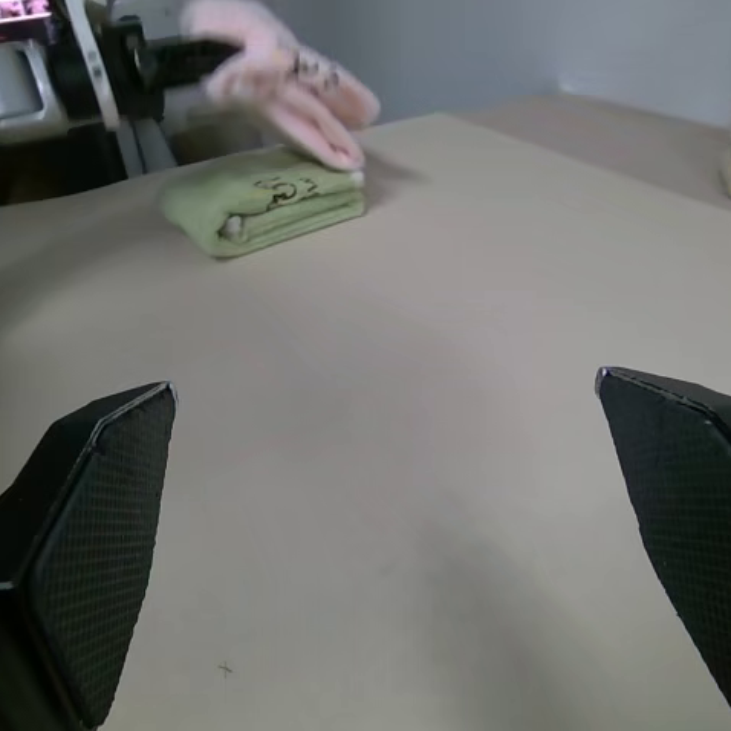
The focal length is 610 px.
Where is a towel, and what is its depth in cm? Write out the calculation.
Pixel: (239, 204)
Edge pixels: (176, 225), (338, 171)
Size in pixels = √((338 − 176)² + (225 − 171)²) = 171 px
True size ≈ 14.6 cm
Depth = focal length × true size / size in pixels = 610 × 14.6 / 171 = 52.1 cm
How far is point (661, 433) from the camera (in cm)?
8.3
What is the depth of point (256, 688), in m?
0.205
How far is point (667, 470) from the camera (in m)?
0.081
